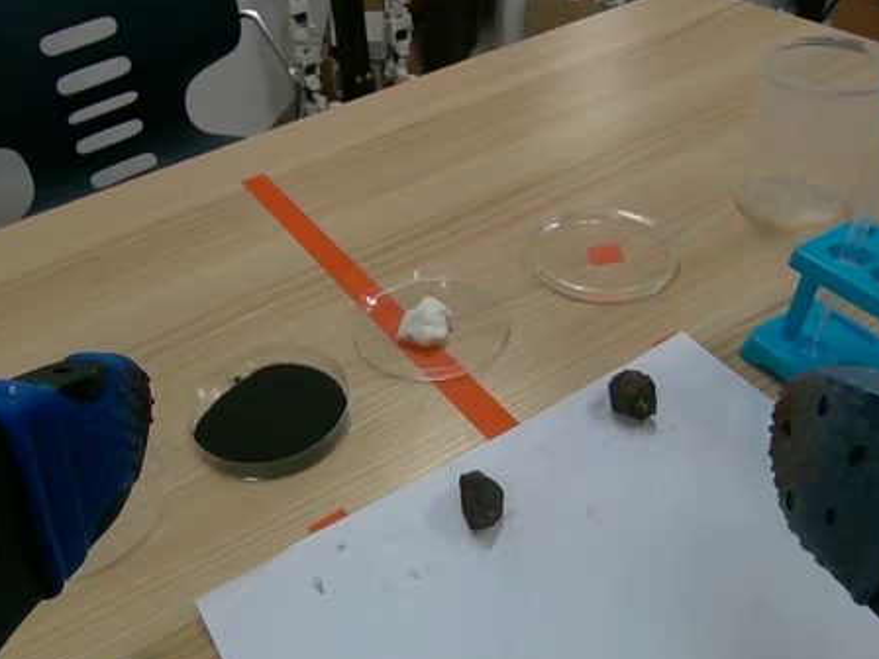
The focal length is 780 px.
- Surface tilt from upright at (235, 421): 87 degrees
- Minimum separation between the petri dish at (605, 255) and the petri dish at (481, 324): 3.6 centimeters
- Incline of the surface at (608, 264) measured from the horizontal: 0 degrees
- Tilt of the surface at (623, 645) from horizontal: 1 degree
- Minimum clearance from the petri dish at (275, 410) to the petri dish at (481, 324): 1.9 centimeters
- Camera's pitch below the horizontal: 41 degrees
